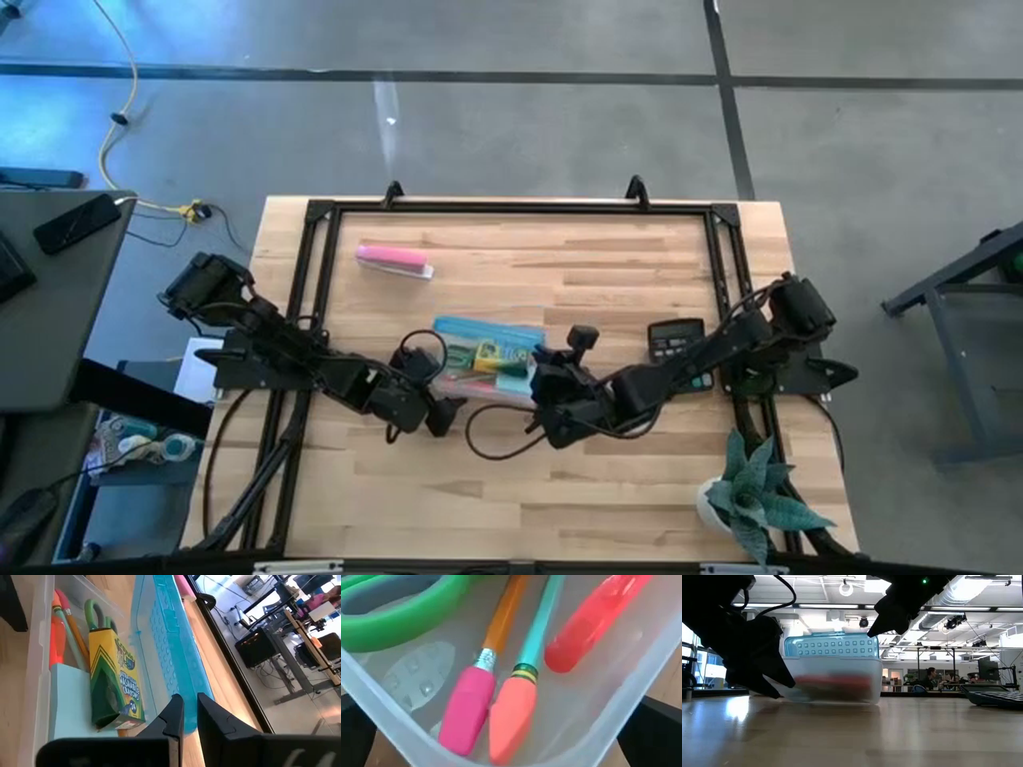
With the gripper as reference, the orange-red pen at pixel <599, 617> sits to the right.
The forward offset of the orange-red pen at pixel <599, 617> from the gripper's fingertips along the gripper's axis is 0.019 m.
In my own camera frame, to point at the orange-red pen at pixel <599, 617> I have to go up.
